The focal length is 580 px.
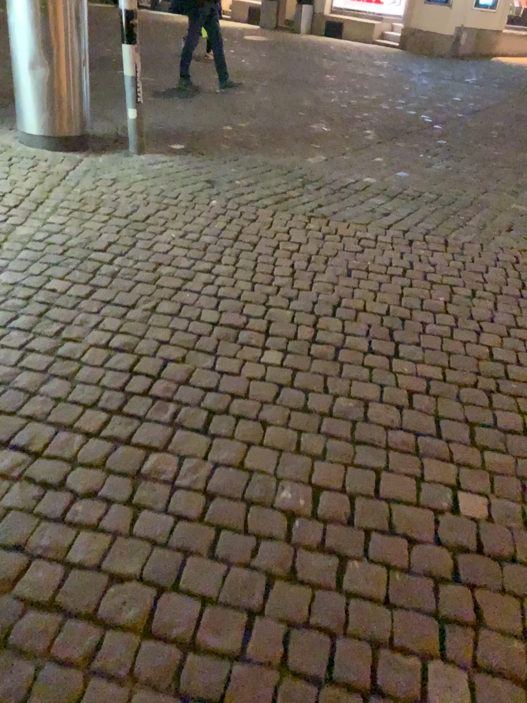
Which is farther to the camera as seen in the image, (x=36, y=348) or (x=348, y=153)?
(x=348, y=153)

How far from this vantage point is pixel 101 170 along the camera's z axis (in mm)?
3934

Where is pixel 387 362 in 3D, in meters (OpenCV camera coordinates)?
(0.48, 0.07, 2.26)

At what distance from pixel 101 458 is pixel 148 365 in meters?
0.48

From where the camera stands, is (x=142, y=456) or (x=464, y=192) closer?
(x=142, y=456)

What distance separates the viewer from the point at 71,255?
9.23 ft

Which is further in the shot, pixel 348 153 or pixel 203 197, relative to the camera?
pixel 348 153

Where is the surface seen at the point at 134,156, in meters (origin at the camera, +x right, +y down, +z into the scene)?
(-0.93, -1.37, 4.25)

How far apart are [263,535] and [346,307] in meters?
1.34

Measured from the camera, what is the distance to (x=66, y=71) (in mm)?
3896

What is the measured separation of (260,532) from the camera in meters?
1.52

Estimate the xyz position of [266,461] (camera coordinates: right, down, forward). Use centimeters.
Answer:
(1, 35, 175)

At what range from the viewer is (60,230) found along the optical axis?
305 centimetres

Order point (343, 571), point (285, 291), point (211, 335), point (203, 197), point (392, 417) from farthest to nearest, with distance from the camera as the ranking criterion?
point (203, 197)
point (285, 291)
point (211, 335)
point (392, 417)
point (343, 571)

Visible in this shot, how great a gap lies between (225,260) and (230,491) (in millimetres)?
1548

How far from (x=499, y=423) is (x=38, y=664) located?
1.56 metres

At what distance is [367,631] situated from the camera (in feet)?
4.28

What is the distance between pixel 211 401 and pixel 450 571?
91cm

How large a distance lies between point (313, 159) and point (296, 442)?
336 centimetres

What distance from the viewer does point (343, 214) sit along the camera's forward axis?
12.1 feet

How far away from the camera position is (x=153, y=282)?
2.65 metres

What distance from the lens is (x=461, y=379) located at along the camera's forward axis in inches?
86.7

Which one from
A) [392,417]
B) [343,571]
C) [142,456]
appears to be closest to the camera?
[343,571]
